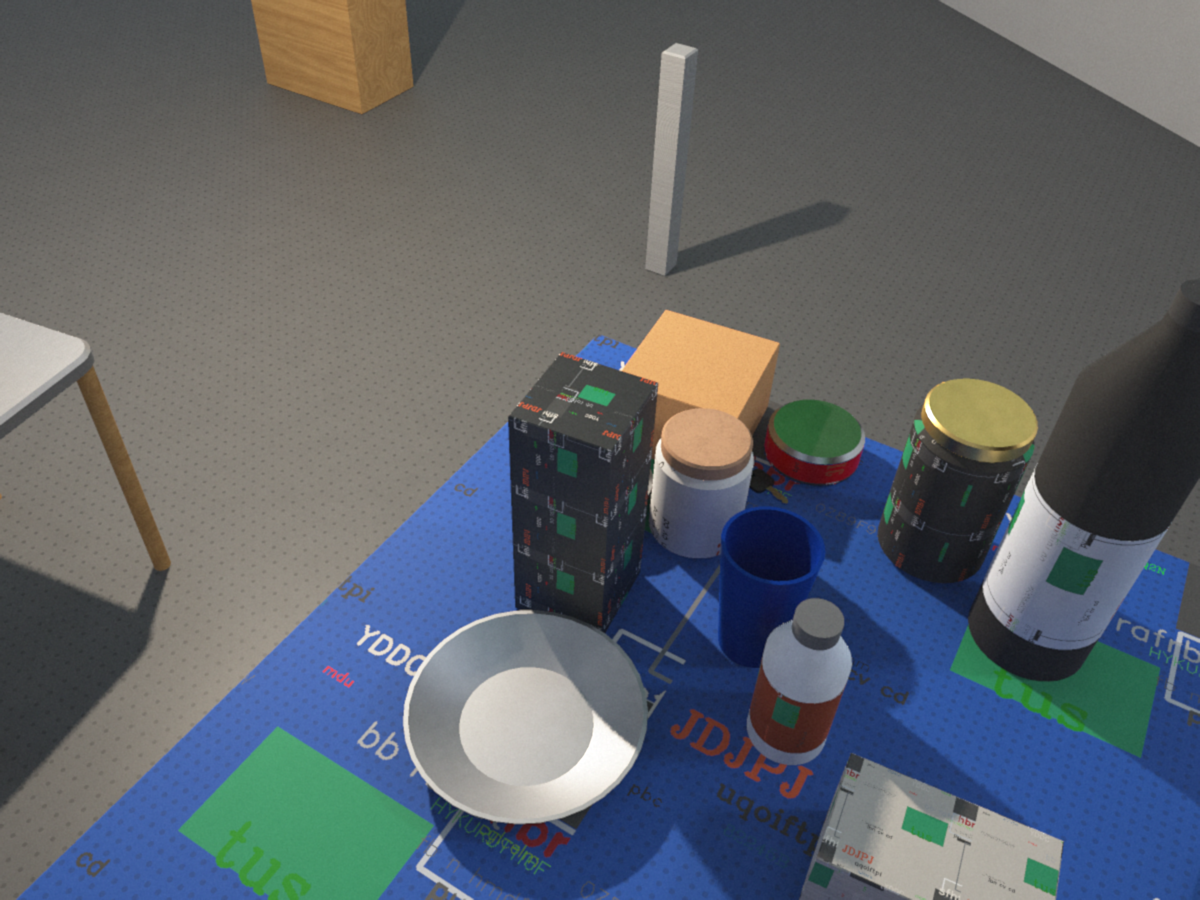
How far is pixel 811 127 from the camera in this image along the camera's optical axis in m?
3.048

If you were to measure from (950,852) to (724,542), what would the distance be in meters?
0.230

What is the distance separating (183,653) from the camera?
1.584 m

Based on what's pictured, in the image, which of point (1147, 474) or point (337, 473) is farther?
point (337, 473)

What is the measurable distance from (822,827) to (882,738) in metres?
0.084

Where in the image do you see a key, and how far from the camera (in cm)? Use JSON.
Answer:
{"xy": [765, 484], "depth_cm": 87.1}

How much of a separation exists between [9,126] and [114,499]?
5.498 feet

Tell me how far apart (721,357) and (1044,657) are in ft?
1.163

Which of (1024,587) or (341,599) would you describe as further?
(341,599)

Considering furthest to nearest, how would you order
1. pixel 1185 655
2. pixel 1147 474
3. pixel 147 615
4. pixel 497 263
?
pixel 497 263 > pixel 147 615 > pixel 1185 655 > pixel 1147 474

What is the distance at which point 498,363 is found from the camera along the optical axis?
2151mm

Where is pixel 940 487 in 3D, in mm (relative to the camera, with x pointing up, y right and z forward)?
(-27, 250, 732)

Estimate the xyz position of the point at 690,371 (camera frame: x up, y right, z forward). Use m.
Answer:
(0.068, 0.079, 0.866)

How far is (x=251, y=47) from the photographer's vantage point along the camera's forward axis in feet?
10.977

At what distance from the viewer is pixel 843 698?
0.718 m

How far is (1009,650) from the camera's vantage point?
28.66 inches

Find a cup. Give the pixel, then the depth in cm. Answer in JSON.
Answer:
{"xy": [768, 557], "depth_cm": 72.9}

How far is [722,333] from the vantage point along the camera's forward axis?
0.908 meters

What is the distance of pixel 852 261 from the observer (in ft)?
8.200
